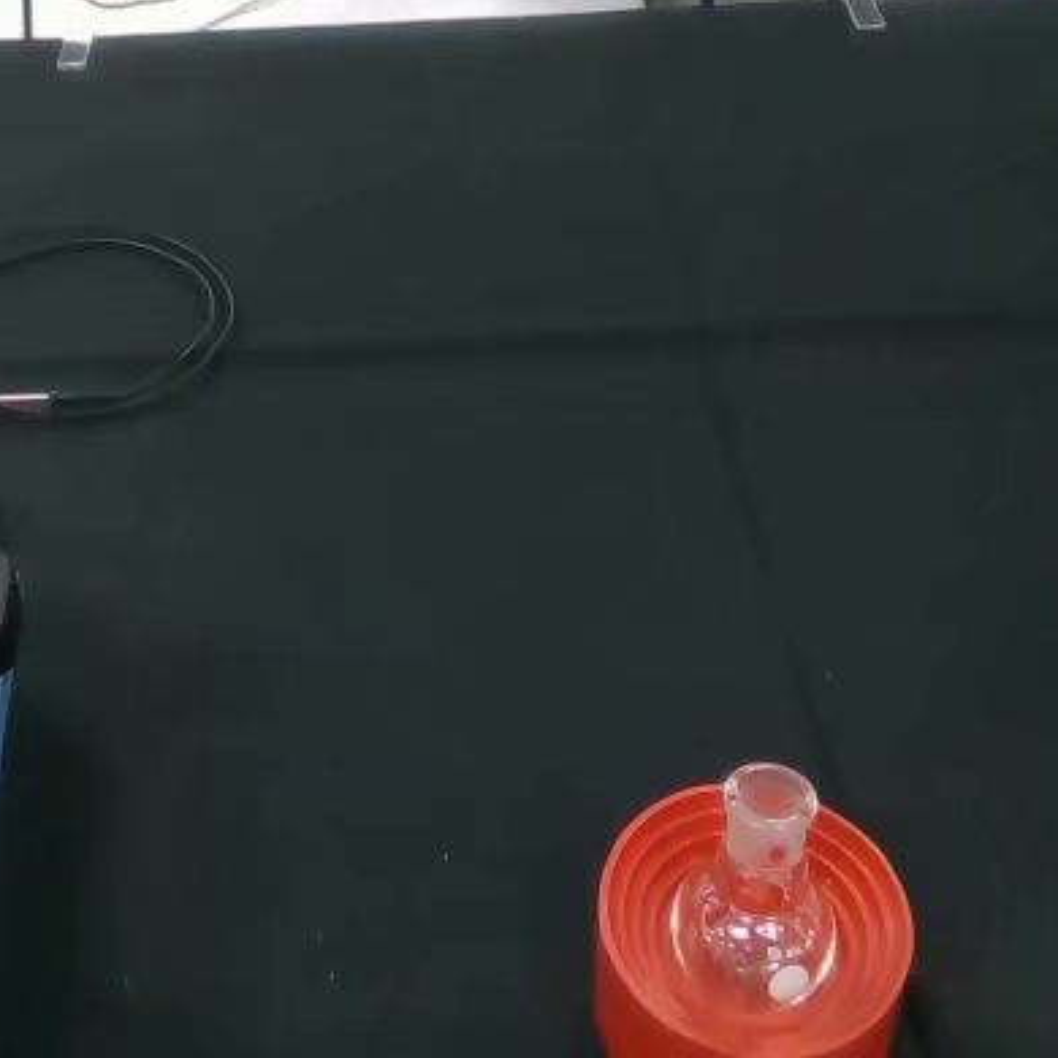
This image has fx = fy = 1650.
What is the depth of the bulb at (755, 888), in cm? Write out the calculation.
Actual size ≈ 4.0 cm
Opposite edges: (682, 888), (815, 888)
Apparent size = 815 − 682 = 133 px
Depth = focal length × actual size / apparent size = 1650 × 4.0 / 133 = 49.6 cm
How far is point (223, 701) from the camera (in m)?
0.636
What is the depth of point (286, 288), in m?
0.837
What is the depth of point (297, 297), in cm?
83.1
